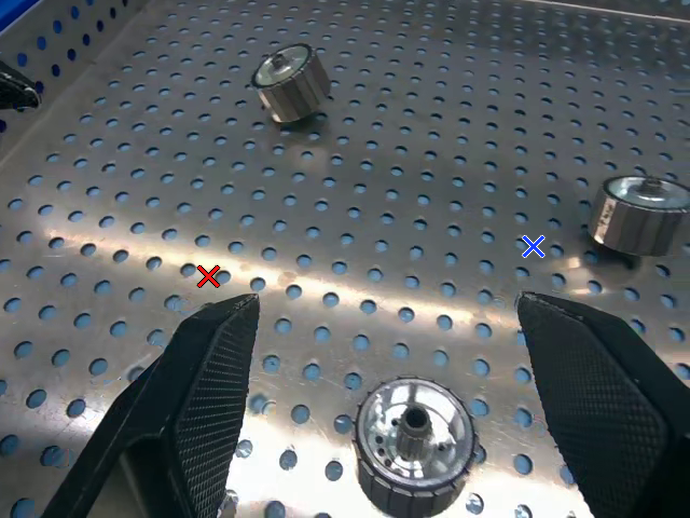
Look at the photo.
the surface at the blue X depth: 0.199 m.
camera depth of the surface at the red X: 0.186 m.
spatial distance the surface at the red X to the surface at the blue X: 0.149 m.
